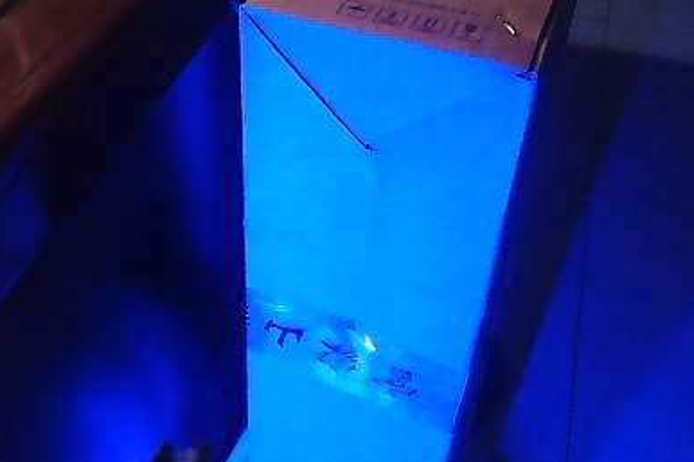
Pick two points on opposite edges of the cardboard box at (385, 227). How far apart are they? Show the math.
Physical size ≈ 11.2 cm
Edges: (245, 192), (496, 255)
Apparent size = √((496 - 245)² + (255 - 192)²) = 259 px
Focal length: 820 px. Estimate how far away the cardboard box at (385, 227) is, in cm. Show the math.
Depth = focal length · physical size / apparent size = 820 · 11.2 / 259 = 35.5 cm
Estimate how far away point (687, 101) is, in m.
1.662
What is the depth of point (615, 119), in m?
1.623
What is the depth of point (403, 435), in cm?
42.4
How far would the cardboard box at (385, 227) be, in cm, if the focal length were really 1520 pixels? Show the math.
Depth = focal length · physical size / apparent size = 1520 · 11.2 / 259 = 65.7 cm
